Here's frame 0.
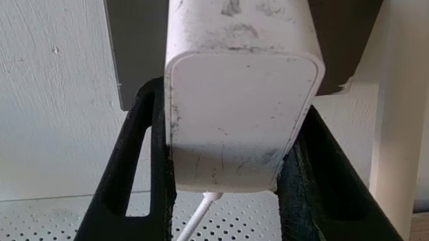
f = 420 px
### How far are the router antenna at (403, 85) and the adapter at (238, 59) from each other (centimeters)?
7.9 cm

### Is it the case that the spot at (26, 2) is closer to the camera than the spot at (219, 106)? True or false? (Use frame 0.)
false

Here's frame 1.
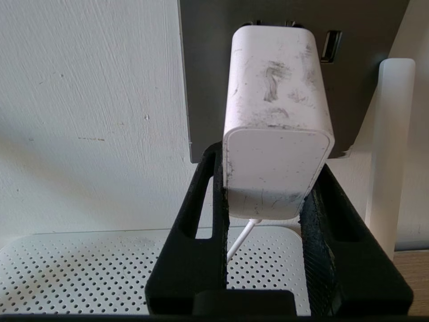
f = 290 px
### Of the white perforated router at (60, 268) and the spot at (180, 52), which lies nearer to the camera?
the spot at (180, 52)

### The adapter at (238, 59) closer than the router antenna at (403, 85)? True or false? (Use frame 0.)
true

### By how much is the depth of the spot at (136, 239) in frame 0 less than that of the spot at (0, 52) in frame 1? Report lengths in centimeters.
5.7 cm

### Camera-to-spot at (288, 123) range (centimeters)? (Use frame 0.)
9.7 cm

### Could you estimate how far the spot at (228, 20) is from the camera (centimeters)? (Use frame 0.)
8.5 cm

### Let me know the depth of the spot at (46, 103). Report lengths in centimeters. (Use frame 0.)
16.8 cm

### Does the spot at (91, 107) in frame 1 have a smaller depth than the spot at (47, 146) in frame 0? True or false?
true

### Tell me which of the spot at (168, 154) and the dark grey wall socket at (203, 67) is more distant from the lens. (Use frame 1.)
the spot at (168, 154)

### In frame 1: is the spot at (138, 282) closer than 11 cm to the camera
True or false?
false

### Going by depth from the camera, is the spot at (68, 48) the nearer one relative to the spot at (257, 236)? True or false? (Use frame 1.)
true

